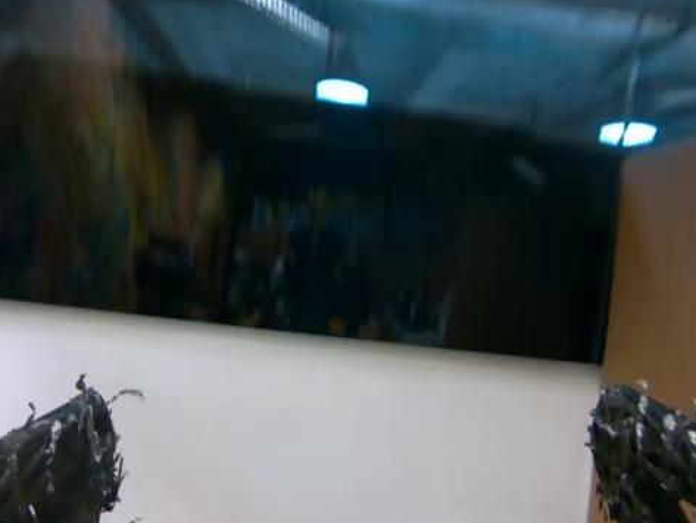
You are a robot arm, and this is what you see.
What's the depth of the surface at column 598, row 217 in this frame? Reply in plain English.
The surface at column 598, row 217 appears at a camera distance of 83.1 centimeters.
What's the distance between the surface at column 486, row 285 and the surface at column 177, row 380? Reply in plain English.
The straight-line distance between the surface at column 486, row 285 and the surface at column 177, row 380 is 55.1 centimeters.
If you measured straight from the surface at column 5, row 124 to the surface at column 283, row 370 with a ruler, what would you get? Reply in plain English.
The distance from the surface at column 5, row 124 to the surface at column 283, row 370 is 63.5 centimeters.
